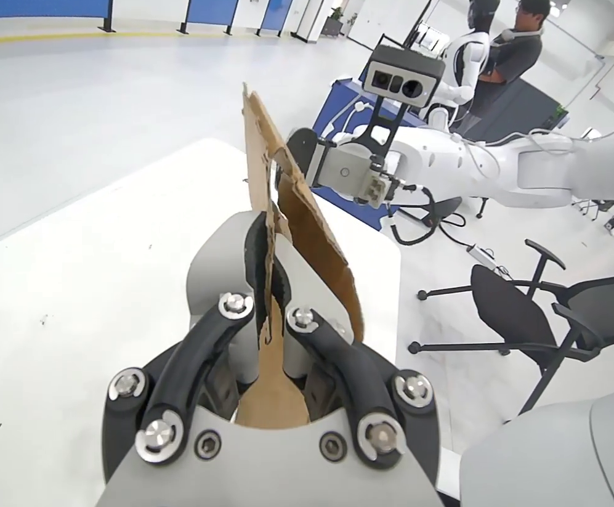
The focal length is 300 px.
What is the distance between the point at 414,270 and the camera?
213.9 centimetres

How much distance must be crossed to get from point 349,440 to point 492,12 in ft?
8.663

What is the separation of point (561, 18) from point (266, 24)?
204.45 inches

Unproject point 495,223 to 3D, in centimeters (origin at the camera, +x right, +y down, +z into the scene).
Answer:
(214.7, -34.1, 357.7)

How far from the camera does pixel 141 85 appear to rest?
7.301 ft

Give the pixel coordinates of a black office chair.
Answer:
(532,300)

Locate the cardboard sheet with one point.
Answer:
(311, 216)

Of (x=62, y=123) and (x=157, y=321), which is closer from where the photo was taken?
(x=157, y=321)

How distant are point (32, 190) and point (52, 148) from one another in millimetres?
355

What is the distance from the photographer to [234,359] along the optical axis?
87 mm

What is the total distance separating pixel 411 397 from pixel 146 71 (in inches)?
128.47

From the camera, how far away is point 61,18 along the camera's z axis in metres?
2.351

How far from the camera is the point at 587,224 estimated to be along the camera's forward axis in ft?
17.503

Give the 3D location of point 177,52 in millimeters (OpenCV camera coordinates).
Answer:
(-1486, -2336, 3094)

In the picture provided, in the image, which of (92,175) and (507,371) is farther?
(507,371)

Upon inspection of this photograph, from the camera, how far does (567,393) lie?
80.52 inches

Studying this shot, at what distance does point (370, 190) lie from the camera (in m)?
0.291

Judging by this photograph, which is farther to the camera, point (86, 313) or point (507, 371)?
point (507, 371)

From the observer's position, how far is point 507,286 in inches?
62.51
